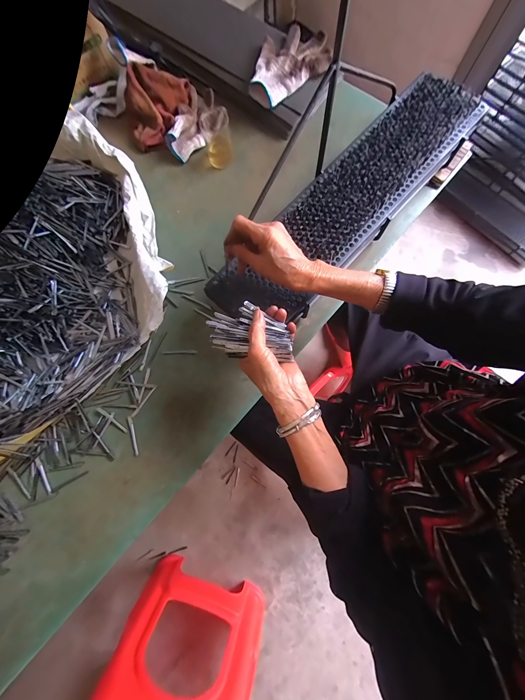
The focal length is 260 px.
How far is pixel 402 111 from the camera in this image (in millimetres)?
485

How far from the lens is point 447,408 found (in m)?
0.275

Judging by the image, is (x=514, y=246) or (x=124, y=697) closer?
(x=124, y=697)

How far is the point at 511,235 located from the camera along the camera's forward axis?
1.165 meters

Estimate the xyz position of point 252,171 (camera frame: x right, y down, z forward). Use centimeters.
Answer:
(-2.2, -38.9, 57.8)

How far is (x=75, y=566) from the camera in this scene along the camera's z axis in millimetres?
423

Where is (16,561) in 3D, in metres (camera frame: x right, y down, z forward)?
(-0.396, 0.341, 0.427)

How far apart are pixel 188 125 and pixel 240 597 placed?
1.309 m

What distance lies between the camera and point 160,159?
1.940 feet

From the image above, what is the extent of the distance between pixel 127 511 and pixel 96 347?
29.2cm

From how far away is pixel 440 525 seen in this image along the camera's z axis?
0.216 m

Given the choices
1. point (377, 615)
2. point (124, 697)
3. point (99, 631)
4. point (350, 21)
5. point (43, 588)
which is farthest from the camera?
point (350, 21)

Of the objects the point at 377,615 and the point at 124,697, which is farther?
the point at 124,697

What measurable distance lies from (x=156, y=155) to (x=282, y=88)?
303 mm

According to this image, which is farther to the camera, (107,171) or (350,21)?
(350,21)

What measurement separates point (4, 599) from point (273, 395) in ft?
1.871

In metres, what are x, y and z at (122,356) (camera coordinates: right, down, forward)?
(-0.254, 0.012, 0.481)

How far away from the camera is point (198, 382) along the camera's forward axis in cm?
47.3

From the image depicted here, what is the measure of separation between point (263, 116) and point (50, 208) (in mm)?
479

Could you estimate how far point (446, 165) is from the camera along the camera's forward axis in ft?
1.794

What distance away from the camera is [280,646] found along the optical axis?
2.879 ft

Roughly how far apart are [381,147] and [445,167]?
0.184 meters

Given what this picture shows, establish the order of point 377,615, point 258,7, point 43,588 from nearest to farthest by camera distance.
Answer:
point 377,615
point 43,588
point 258,7
